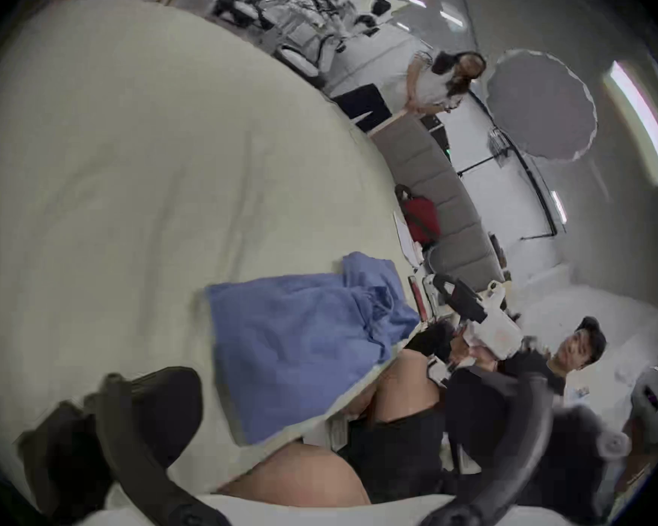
Next, the distance between the spot at <475, 115> and the spot at <340, 96>. In m, please.
=> about 5.292 m
From the camera's point of view, is the spot at <274, 98> more than 0.8 m away? Write 1 for yes and 0 for no.
=> 0
The spot at <170, 136> is less than 0.1 m from camera, true? Write 1 for yes and 0 for no.
=> 0
how far the spot at <140, 321> from the spot at <170, 136>
In m, please.
=> about 0.215 m
What's the camera depth reading for the spot at <406, 408>? In m, please.
=> about 0.366 m
How far does the spot at <140, 321> lie from the point of view of this shot? In m, please.
=> about 0.116 m
